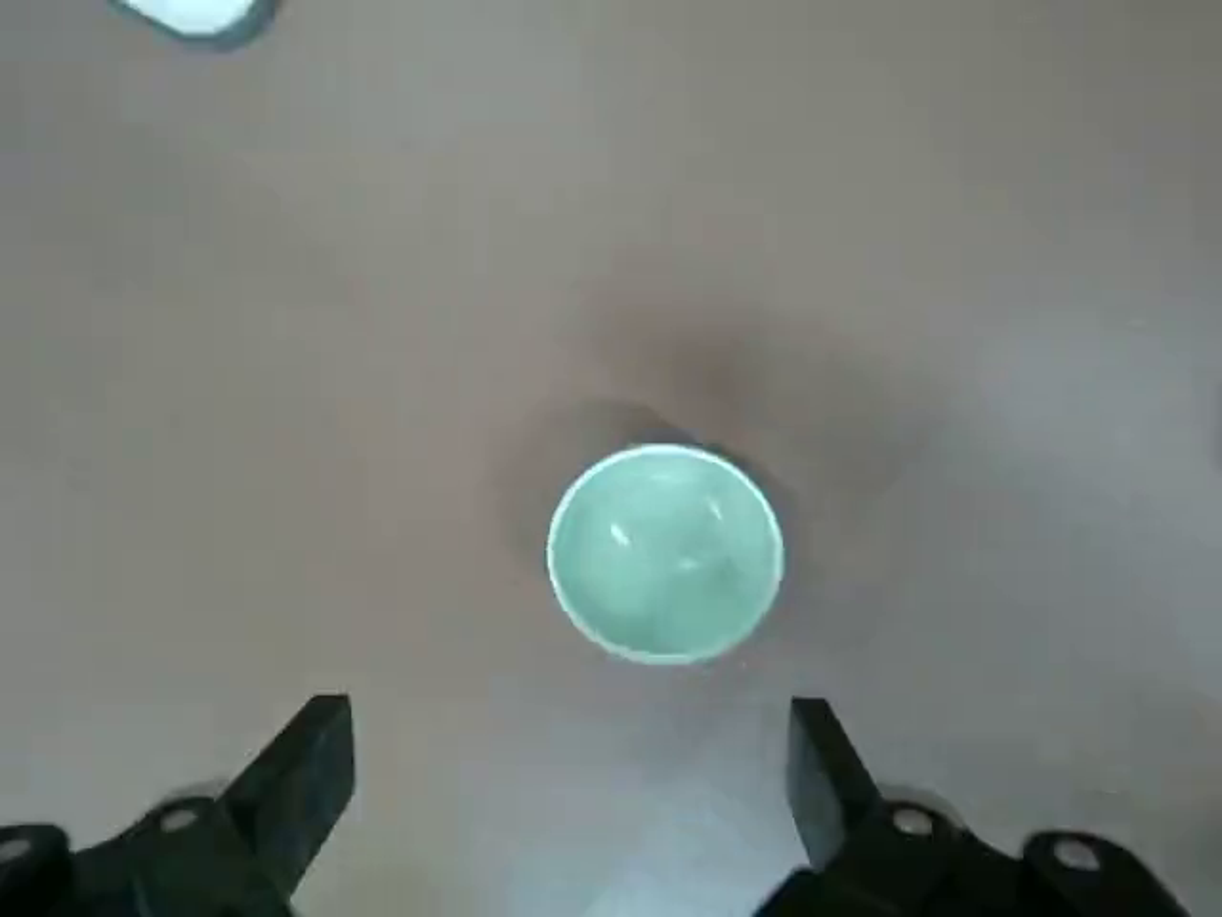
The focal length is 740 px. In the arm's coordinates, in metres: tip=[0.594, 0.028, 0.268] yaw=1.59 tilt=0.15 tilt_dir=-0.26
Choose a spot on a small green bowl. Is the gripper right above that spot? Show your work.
Small green bowl: at (665, 554)
Where the gripper would land: (623, 448)
Gap right in the picture ≈ 0.022 m
Gap up in the picture ≈ -0.069 m
Picture right, in the arm's axes = (cos(yaw), sin(yaw)) = (cos(1.59), sin(1.59)) = (-0.019, 1.000)
Picture up, in the arm's axes = (-sin(yaw), cos(yaw)) = (-1.000, -0.019)
Move = gap right × picture right + gap up × picture up = 0.022 × (-0.019, 1.000) + (-0.069) × (-1.000, -0.019) = (0.069, 0.023) m
Target = tip + move = (0.594, 0.028) + (0.069, 0.023) = (0.663, 0.051) m
Distance to move = √(0.069² + 0.023²) = 0.073 m
Lined up (within 0.02 m)? 0.073 ≥ 0.02, so no
